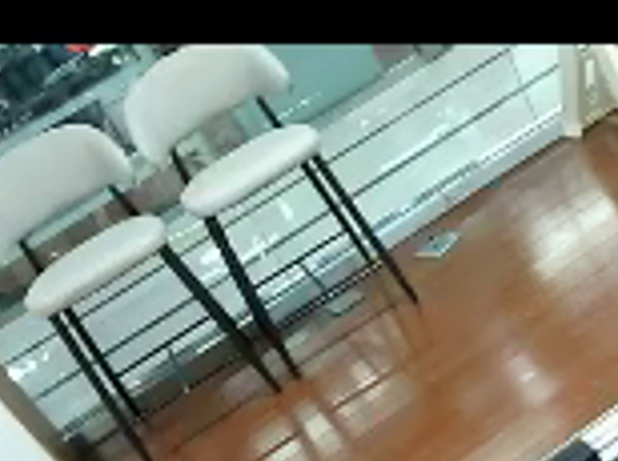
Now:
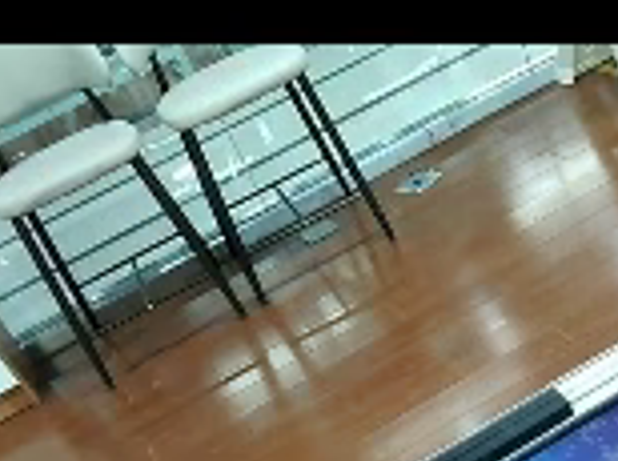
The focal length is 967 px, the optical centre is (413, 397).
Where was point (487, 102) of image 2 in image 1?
[499, 162]
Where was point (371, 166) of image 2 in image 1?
[390, 234]
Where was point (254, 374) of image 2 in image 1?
[293, 446]
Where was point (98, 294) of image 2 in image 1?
[135, 382]
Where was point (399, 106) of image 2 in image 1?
[414, 174]
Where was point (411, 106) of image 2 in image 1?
[426, 172]
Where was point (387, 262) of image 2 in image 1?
[413, 326]
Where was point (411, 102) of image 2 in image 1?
[425, 168]
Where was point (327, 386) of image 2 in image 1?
[365, 452]
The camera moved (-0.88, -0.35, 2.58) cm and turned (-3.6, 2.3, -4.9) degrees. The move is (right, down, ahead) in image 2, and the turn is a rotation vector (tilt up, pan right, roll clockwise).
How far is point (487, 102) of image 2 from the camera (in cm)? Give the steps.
Same point in image 1: (499, 162)
Lens distortion: small
With the camera's turn undone = (499, 162) rotated by (3.6, -2.3, 4.9) degrees = (484, 104)
Shift in x = 484 − 487 = -3 px, too small to triangulate
Depth ≈ 382.8 cm
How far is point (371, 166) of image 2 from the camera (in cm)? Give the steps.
Same point in image 1: (390, 234)
Lens distortion: small
With the camera's turn undone = (390, 234) rotated by (3.6, -2.3, 4.9) degrees = (367, 167)
Shift in x = 367 − 371 = -4 px, too small to triangulate
Depth ≈ 377.7 cm
